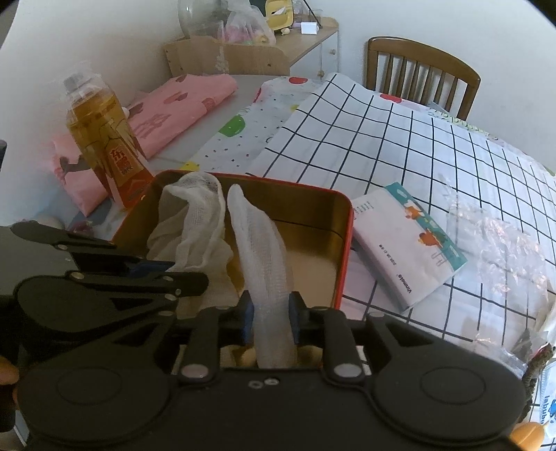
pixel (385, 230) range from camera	216 millimeters
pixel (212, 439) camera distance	36 millimeters
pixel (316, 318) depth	97 millimeters
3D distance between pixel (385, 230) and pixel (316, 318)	150 millimeters
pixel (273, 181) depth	209 millimeters
